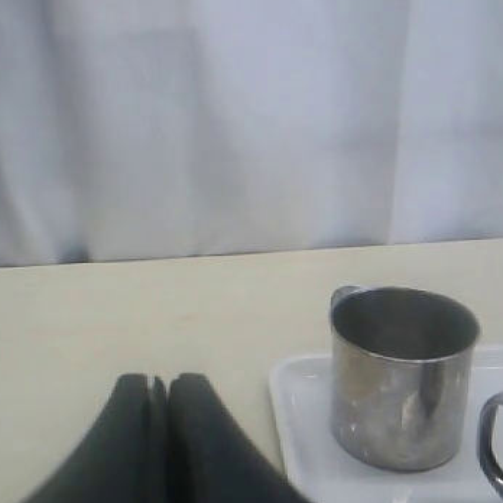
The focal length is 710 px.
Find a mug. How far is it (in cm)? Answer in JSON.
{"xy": [403, 343], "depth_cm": 46.7}
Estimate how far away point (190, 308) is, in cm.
64.2
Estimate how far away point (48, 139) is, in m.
0.69
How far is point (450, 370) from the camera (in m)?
0.40
